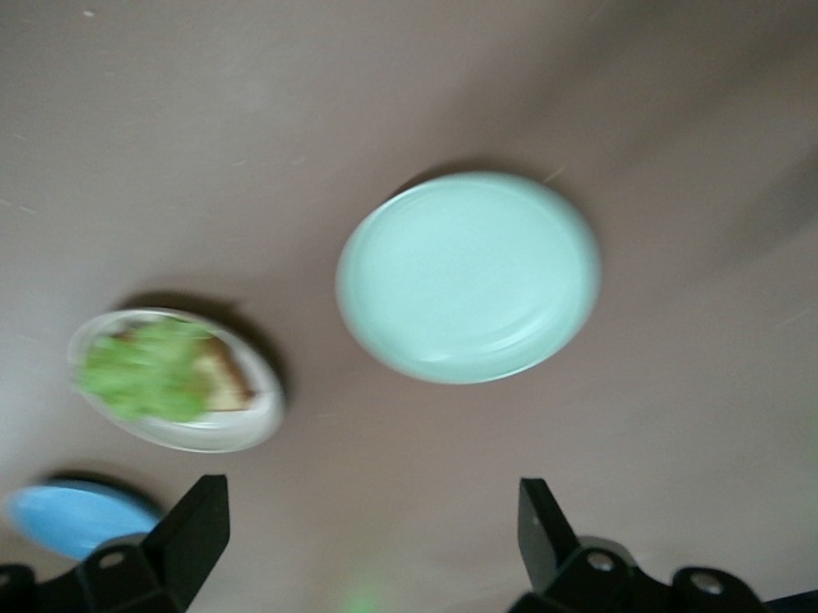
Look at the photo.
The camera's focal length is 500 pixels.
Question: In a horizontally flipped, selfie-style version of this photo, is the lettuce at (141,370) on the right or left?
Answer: right

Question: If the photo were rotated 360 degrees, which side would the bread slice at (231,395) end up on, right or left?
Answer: left

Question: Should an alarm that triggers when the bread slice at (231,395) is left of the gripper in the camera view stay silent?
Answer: no

